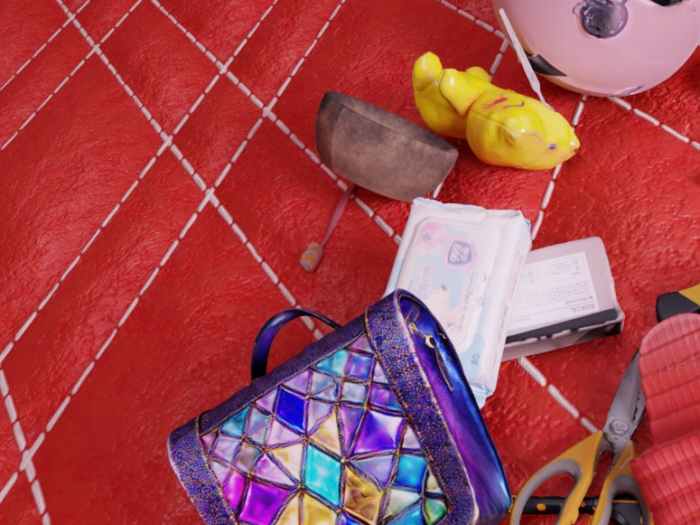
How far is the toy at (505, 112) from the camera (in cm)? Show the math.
Endpoints: (413, 64), (575, 154)
True span ≈ 20.8 cm
Apparent span = √((575 - 413)² + (154 - 64)²) = 185 px
Focal length ≈ 830 px
Depth = focal length × true span / apparent span = 830 × 20.8 / 185 = 93.3 cm
